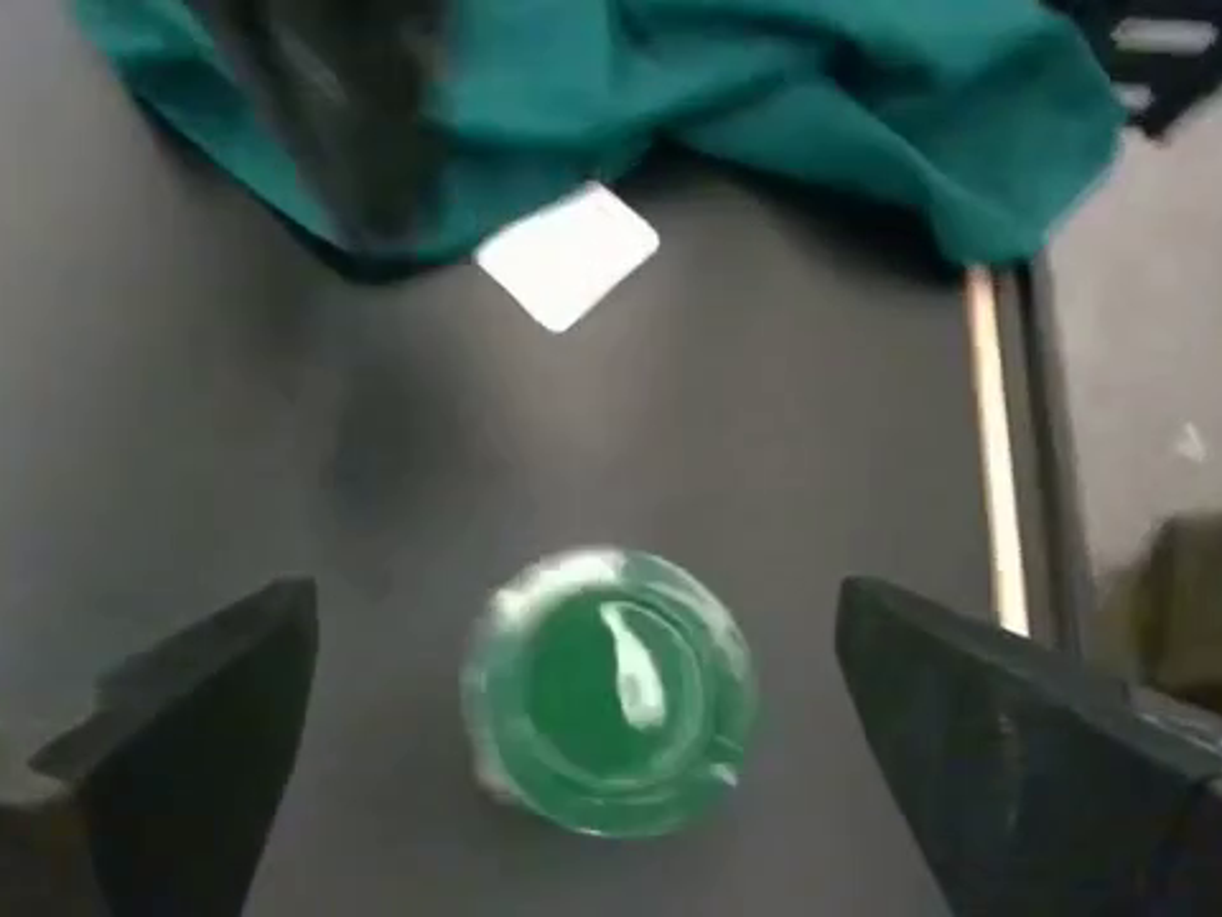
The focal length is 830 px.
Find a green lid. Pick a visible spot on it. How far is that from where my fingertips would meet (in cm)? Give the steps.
Where the fingertips would meet: at (582, 610), depth ≈ 11.0 cm
Green lid: at (607, 689), depth ≈ 13.0 cm
Ahead = object depth - fingertip depth = 13.0 - 11.0 = 2.0 cm
Right of the fingertips ≈ 0.6 cm
Down from the fingertips ≈ 1.6 cm
Straight-line distance = √(ahead² + right² + down²) = √(2.0² + 0.6² + 1.6²) = 2.6 cm
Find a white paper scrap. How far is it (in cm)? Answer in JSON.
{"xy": [568, 255], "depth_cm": 27.7}
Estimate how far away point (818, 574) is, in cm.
24.7
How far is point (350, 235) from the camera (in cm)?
16.3
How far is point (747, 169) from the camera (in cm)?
28.7
